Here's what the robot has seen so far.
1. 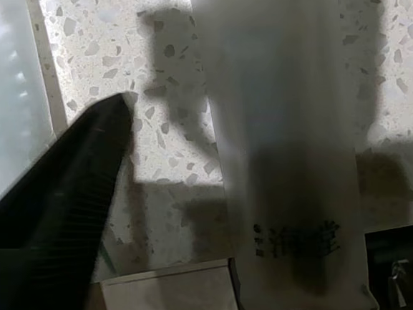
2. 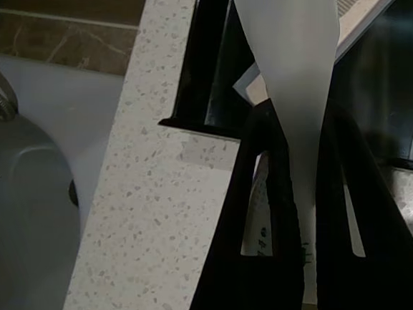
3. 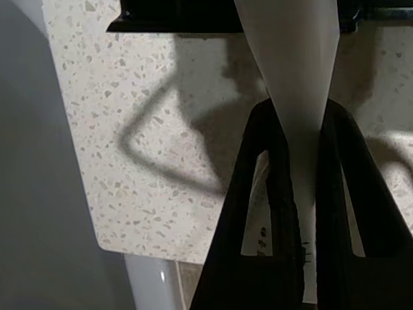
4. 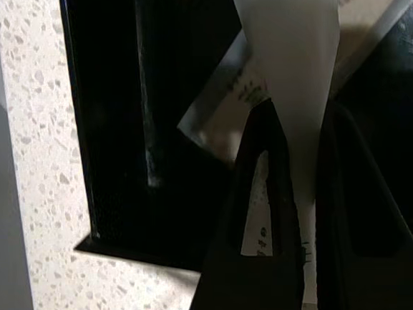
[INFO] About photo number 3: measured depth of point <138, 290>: 67 cm
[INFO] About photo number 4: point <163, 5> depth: 17 cm
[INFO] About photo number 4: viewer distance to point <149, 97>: 18 cm
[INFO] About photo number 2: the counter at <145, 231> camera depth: 32 cm
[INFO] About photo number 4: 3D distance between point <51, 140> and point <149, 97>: 6 cm
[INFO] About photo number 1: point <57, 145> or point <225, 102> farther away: point <225, 102>
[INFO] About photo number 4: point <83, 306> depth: 25 cm
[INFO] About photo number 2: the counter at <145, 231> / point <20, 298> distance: 88 cm
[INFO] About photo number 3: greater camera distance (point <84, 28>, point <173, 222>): point <173, 222>
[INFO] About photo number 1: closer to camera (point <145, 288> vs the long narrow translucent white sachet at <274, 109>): the long narrow translucent white sachet at <274, 109>
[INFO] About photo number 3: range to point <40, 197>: 117 cm
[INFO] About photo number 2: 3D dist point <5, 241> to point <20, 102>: 52 cm
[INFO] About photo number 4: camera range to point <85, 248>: 17 cm
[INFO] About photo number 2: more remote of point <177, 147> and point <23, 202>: point <23, 202>
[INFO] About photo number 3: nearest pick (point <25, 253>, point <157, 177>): point <157, 177>
